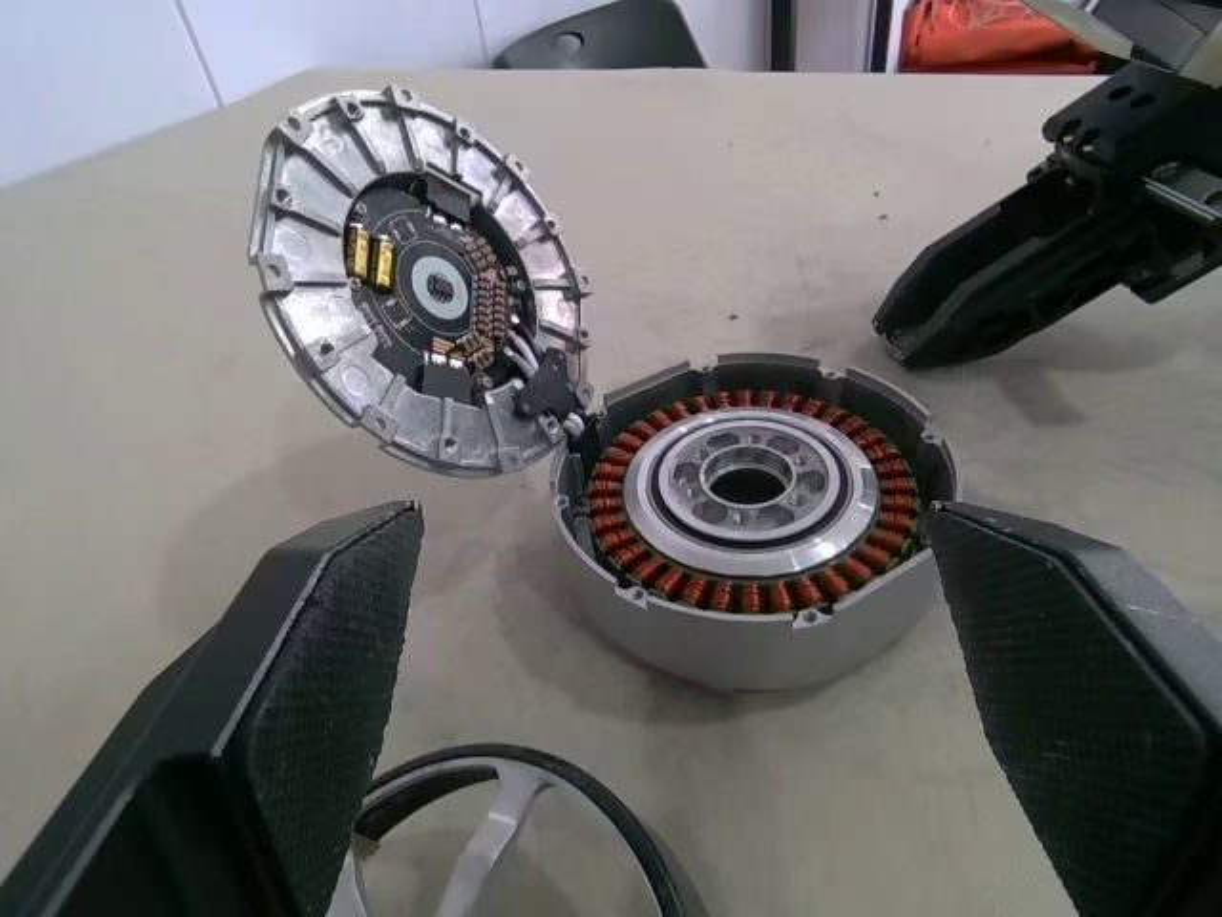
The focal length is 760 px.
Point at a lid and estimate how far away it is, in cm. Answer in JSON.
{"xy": [422, 297], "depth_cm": 17.4}
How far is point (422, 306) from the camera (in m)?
0.17
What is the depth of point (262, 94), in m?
0.70
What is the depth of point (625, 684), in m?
0.17
